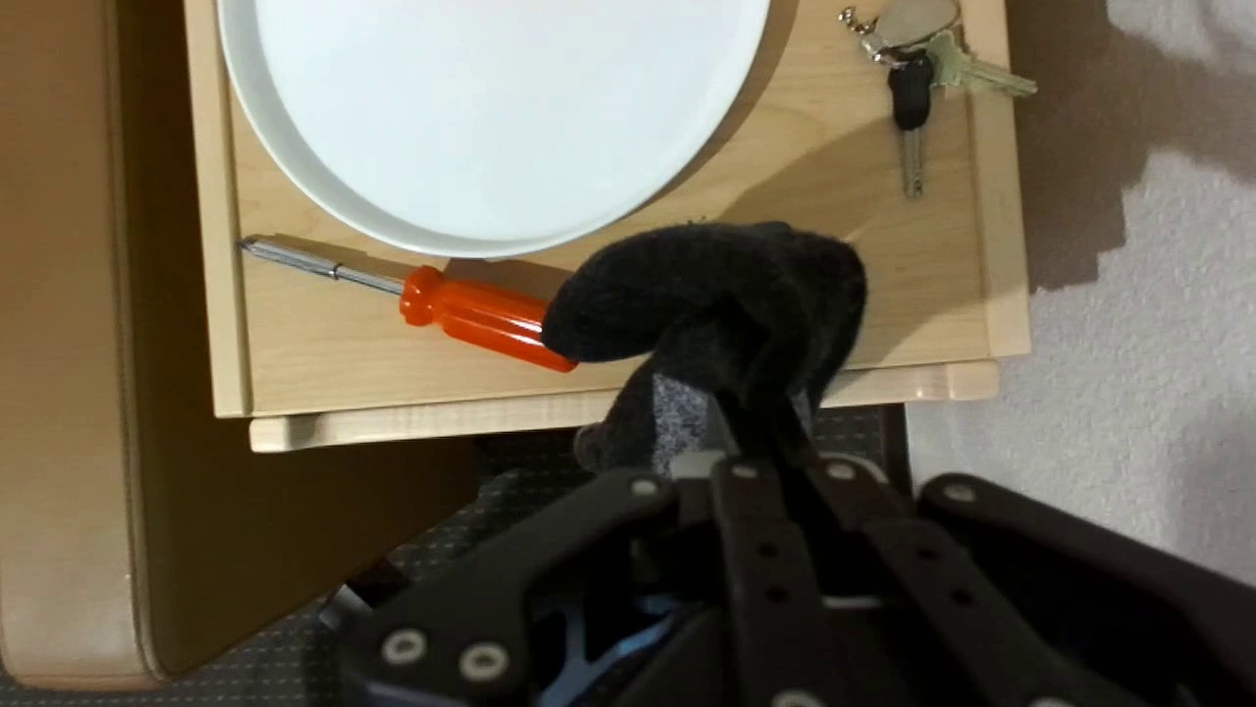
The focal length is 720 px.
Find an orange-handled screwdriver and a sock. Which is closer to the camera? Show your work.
Orange-handled screwdriver: pixel (433, 299), depth ≈ 32.1 cm
Sock: pixel (707, 295), depth ≈ 15.2 cm
Compare the depths: 15.2 < 32.1
Closer to the camera: sock
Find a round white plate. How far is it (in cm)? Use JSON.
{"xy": [491, 113], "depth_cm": 34.1}
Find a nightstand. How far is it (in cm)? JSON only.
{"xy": [333, 366], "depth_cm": 35.6}
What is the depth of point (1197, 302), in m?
0.37
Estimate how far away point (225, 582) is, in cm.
48.5
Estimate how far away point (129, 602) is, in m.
0.42
